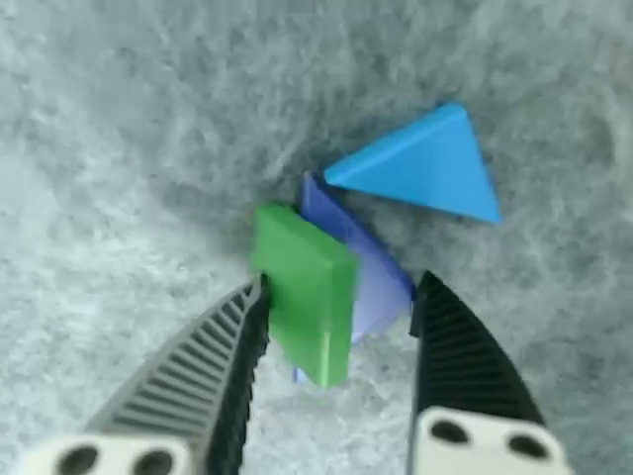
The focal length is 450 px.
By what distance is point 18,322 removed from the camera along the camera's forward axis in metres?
0.135

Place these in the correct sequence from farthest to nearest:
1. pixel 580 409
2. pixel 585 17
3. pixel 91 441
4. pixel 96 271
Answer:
pixel 580 409, pixel 96 271, pixel 585 17, pixel 91 441

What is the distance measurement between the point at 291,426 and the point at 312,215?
0.082 m

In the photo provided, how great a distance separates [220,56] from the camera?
0.101 metres

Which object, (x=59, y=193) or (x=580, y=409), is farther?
(x=580, y=409)

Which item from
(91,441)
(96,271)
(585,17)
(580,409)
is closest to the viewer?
(91,441)

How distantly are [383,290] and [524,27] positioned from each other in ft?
0.232

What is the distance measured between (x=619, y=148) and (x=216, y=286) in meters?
0.112

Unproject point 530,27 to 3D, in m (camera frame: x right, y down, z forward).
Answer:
(0.047, -0.047, 0.099)

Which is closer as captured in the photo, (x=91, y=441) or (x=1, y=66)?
(x=91, y=441)

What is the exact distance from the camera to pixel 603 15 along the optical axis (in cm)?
9.7

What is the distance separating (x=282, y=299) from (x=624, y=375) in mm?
117

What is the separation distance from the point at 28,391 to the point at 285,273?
0.104m

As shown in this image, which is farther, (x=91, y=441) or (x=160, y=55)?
(x=160, y=55)

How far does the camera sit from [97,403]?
15.2cm

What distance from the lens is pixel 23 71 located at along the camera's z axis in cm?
10.3

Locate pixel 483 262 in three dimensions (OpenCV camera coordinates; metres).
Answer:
(0.048, 0.006, 0.126)

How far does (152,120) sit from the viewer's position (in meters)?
0.108

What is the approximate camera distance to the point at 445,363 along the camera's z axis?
93mm

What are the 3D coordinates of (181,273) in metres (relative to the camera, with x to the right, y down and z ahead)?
(-0.038, 0.010, 0.128)

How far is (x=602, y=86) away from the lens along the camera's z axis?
0.105 metres

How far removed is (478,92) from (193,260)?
0.086 meters

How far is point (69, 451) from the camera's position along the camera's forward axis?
7.0 cm
